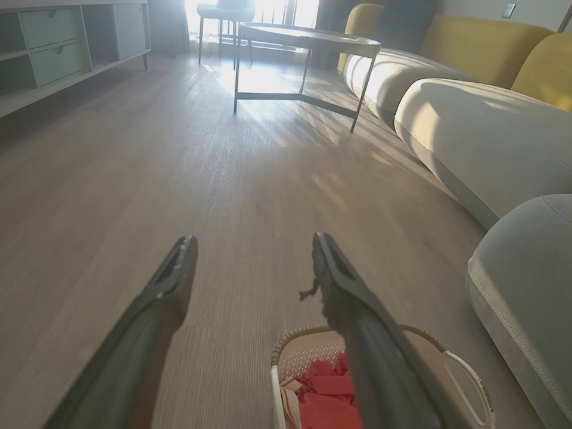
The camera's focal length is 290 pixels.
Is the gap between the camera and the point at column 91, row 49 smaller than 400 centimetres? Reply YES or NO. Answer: YES
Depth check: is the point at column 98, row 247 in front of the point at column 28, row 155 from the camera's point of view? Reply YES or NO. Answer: YES
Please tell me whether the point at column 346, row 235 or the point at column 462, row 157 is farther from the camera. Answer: the point at column 462, row 157
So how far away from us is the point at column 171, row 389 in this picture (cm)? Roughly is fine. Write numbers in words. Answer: fifty centimetres
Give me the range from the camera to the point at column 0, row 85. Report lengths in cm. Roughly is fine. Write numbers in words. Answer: one hundred seven centimetres
